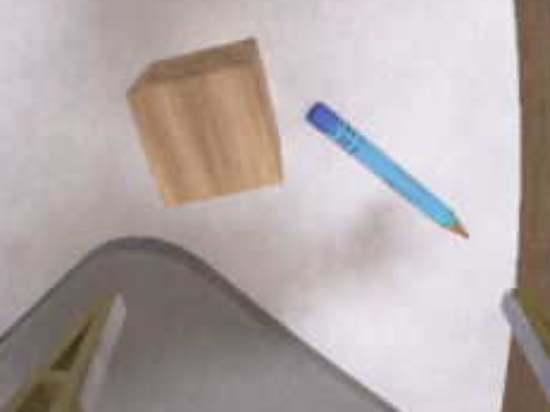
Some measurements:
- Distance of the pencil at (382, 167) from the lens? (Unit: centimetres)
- Around 18.7 cm.
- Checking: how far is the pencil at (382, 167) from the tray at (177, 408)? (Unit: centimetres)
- About 17.2 cm.
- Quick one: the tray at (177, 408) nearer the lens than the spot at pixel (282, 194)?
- no
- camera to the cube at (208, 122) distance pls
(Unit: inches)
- Depth: 5.7 in.
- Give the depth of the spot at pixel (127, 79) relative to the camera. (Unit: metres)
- It's about 0.177 m away.
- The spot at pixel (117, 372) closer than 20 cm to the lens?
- no
